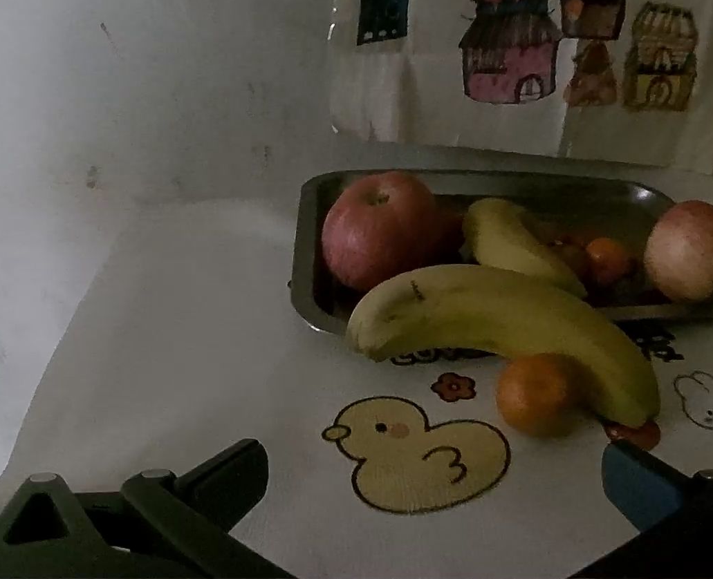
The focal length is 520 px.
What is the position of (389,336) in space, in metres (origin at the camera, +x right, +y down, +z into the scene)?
(0.014, 0.020, 0.220)

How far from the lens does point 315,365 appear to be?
0.24 meters

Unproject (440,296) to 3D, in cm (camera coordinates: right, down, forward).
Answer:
(3.5, 0.3, 21.7)

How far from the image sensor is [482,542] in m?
0.16

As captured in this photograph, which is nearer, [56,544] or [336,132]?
[56,544]

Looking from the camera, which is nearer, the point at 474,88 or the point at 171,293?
the point at 171,293

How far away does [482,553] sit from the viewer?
6.12 inches

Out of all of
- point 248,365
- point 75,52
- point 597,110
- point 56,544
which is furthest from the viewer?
point 597,110

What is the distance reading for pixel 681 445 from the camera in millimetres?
186

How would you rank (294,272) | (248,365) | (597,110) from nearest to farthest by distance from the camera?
(248,365), (294,272), (597,110)

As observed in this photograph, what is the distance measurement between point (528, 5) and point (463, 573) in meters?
0.38

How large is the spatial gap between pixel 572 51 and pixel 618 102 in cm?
6.3

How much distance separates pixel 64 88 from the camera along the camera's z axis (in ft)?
1.14

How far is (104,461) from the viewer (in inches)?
7.55

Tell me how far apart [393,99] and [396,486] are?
0.28 m

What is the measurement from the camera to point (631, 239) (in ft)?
1.16

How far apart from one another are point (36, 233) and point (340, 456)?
37.4cm

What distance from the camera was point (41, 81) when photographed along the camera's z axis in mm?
340

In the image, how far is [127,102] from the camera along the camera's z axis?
0.36 m

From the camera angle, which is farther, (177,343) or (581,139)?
(581,139)

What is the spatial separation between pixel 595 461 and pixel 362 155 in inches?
11.57

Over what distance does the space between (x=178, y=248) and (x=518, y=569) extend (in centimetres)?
28.7

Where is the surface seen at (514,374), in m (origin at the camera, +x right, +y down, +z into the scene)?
(0.061, 0.033, 0.192)
